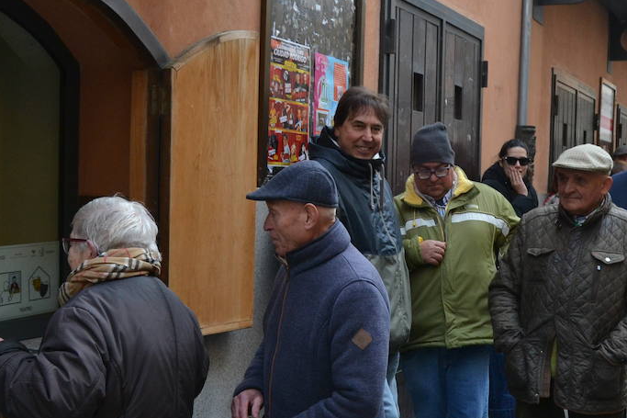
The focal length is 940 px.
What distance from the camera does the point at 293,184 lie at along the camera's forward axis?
2.77m

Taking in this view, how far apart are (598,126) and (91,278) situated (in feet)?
30.7

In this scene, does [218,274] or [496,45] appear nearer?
[218,274]

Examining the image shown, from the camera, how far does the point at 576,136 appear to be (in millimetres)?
9860

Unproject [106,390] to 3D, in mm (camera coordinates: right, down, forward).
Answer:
(-531, 467, 2420)

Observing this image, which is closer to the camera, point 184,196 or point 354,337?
point 354,337

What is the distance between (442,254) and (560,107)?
17.7 feet

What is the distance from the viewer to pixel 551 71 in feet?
28.6

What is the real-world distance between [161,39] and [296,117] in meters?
1.00

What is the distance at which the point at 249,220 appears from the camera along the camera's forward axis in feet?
12.2

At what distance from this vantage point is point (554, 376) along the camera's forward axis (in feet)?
12.4

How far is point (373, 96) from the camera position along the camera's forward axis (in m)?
3.64

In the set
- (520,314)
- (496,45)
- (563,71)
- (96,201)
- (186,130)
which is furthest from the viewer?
(563,71)

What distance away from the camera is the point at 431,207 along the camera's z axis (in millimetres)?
4276

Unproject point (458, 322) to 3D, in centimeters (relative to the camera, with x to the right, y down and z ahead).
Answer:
(65, 51, 415)

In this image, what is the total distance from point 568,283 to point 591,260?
0.43 feet

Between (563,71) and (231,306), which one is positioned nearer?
(231,306)

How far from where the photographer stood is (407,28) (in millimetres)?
5354

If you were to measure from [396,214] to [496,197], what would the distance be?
2.22 feet

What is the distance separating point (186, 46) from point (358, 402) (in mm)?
1536

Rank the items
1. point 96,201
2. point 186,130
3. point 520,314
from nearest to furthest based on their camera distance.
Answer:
point 96,201 → point 186,130 → point 520,314

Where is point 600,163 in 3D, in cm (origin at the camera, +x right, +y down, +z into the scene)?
(114, -18, 366)

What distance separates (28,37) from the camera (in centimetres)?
329
